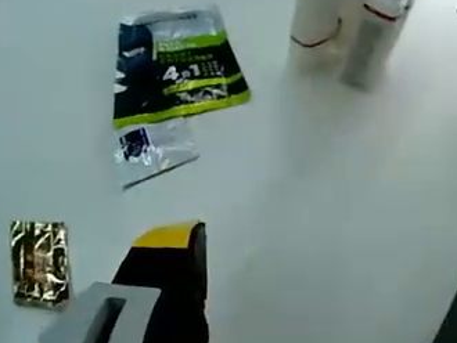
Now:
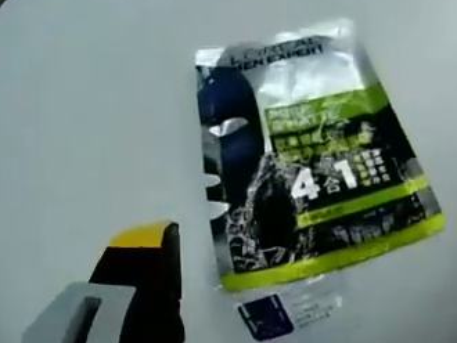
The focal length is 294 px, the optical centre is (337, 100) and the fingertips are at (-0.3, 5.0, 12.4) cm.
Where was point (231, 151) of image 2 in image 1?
[133, 62]
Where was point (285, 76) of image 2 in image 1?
[171, 28]
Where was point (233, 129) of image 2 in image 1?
[136, 53]
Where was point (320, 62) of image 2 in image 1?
[193, 22]
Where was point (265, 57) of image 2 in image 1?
[161, 19]
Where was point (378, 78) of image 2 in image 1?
[225, 30]
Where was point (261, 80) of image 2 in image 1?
[157, 30]
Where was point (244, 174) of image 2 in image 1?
[138, 72]
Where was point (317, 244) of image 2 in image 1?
[173, 102]
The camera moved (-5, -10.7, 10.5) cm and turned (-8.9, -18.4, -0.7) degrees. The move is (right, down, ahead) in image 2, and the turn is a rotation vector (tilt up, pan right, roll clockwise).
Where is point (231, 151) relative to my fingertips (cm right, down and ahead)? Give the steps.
Same point in image 1: (133, 62)
Lens distortion: too large to triangulate
Depth ~ 15.9 cm
Right of the camera ~ -6.1 cm
Down from the camera ~ 2.9 cm
From the fingertips = (right, down, depth) - fingertips = (-6.1, 2.9, 15.9) - (-0.3, 5.0, 12.4) = (-5.8, -2.1, 3.5) cm
Would the fingertips close on that exact spot? no
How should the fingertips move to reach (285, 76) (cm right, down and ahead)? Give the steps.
Same point in image 1: (171, 28)
Lens distortion: too large to triangulate
Depth ~ 18.9 cm
Right of the camera = (x - centre x) * depth / focal length = (285 - 337) * 18.9 / 294 = -3.3 cm
Down from the camera = (y - centre y) * depth / focal length = (76 - 100) * 18.9 / 294 = -1.5 cm
From the fingertips = (right, down, depth) - fingertips = (-3.3, -1.5, 18.9) - (-0.3, 5.0, 12.4) = (-3.0, -6.5, 6.5) cm
Would the fingertips close on that exact spot? no
